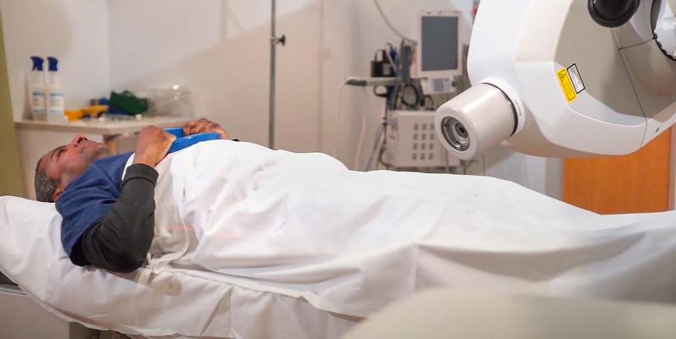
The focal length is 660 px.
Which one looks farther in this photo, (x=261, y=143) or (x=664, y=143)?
(x=261, y=143)

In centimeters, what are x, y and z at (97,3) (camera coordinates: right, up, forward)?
(-98, 68, 269)

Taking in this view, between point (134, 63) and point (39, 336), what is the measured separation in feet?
5.02

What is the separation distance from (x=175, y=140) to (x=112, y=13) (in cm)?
137

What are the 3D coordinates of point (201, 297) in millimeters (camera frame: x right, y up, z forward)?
(-266, -251, 1288)

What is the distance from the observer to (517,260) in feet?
3.60

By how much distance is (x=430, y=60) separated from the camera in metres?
2.65

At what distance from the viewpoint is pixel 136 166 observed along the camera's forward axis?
1421mm

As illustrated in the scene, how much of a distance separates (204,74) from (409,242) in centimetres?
182

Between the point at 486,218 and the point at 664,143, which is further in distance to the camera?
the point at 664,143

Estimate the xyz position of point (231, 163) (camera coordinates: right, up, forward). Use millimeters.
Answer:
(-234, 13, 1449)

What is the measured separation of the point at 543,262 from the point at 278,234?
49cm

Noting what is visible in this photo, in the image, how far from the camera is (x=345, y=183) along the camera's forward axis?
140 cm

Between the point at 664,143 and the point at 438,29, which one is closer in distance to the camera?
the point at 664,143

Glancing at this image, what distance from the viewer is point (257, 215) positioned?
4.29 ft

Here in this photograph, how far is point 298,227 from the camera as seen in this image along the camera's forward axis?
4.14ft

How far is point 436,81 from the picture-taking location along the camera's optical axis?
8.61ft

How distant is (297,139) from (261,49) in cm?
42

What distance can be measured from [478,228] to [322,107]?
5.92 feet

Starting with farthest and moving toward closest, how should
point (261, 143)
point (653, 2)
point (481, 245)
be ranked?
1. point (261, 143)
2. point (481, 245)
3. point (653, 2)

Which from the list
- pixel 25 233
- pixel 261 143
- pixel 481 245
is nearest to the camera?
pixel 481 245

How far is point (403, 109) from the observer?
111 inches

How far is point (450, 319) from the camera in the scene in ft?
1.47
